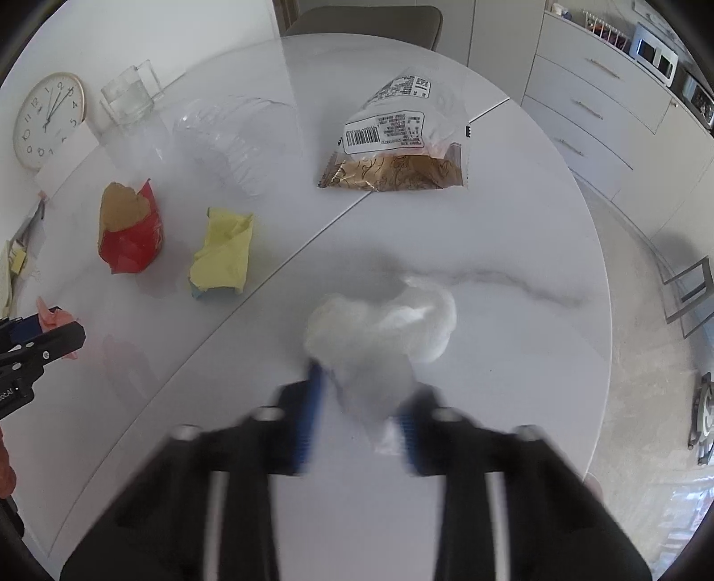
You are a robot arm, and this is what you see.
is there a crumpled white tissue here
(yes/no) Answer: yes
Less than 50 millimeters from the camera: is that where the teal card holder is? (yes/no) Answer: not in frame
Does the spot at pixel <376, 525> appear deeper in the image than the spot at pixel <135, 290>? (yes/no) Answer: no
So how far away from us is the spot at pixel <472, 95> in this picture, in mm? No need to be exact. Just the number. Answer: 247
